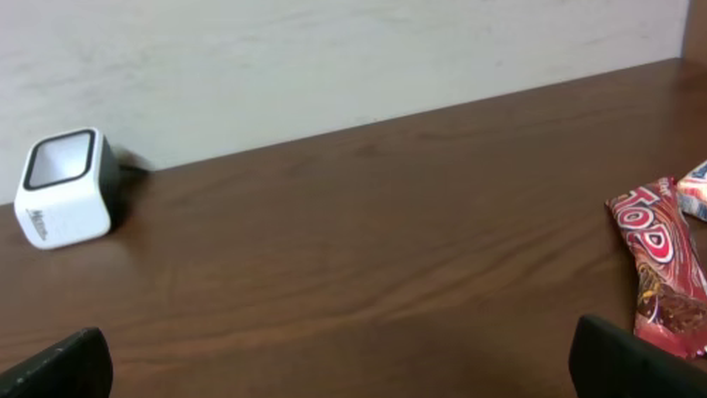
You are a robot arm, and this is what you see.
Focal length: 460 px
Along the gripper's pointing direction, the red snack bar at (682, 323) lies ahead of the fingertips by 128 mm.
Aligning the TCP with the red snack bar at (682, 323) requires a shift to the right.
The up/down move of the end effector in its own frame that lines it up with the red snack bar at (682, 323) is 96 mm down.
